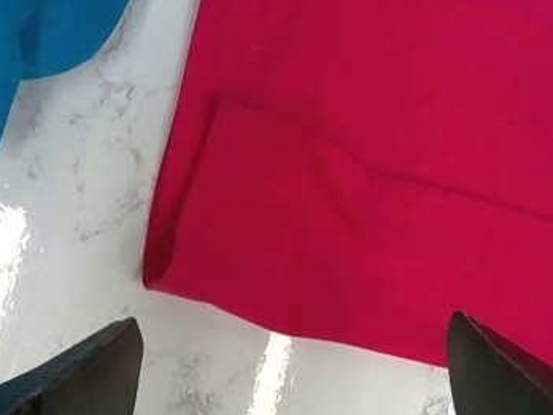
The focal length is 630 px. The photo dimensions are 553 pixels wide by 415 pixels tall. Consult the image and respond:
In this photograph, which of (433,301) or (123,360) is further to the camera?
(433,301)

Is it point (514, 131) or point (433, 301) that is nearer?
point (433, 301)

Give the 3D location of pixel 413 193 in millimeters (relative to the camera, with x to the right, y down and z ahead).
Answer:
(80, -8, 362)

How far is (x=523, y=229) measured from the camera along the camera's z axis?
1.254ft

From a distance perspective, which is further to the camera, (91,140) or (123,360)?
(91,140)

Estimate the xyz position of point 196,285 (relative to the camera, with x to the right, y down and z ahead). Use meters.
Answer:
(-0.041, 0.040, 0.317)

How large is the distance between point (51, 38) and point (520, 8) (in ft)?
0.931

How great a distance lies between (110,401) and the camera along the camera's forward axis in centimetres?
12.2

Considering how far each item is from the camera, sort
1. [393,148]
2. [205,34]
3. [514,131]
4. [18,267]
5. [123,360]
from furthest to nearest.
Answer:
[514,131] > [393,148] > [205,34] > [18,267] > [123,360]

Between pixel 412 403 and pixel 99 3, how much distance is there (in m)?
0.269

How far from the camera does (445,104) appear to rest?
0.374m

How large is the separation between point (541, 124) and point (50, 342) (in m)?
0.316

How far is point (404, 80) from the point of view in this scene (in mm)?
367

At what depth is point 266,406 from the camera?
1.098 ft

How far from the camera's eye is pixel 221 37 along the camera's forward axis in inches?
13.25

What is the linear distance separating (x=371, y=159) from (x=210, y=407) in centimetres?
16.4

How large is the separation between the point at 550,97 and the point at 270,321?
0.230 m

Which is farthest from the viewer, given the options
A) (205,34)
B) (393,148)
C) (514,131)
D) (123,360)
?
(514,131)

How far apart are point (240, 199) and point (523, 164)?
18.4 cm

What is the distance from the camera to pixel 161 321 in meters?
0.322

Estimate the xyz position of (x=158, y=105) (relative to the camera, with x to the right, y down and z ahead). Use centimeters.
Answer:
(-6.1, -5.2, 32.8)

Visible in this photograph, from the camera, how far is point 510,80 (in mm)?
388

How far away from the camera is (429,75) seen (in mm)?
372
